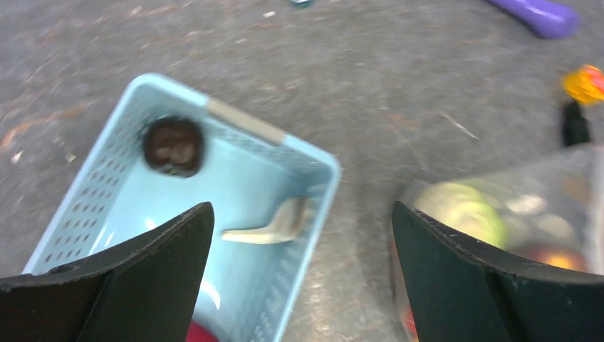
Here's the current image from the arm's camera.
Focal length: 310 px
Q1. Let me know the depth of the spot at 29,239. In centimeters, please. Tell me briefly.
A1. Somewhere near 30.6 cm.

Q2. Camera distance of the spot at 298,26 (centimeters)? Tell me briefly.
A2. The camera is 40.7 cm from the spot at 298,26.

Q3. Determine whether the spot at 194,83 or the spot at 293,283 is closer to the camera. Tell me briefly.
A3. The spot at 293,283 is nearer the lens.

